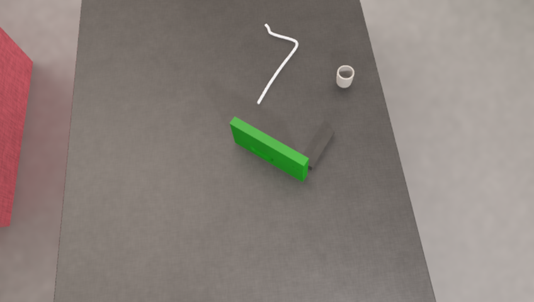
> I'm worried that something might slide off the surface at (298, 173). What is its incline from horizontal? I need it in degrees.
90
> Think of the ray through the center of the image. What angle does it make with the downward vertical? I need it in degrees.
24
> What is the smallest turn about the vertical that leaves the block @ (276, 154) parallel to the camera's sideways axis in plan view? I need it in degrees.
33
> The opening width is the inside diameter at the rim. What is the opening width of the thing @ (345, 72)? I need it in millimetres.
36
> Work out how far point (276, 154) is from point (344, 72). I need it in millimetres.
319
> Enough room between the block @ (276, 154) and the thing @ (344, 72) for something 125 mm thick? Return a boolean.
True
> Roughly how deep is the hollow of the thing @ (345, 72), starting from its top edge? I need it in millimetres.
40
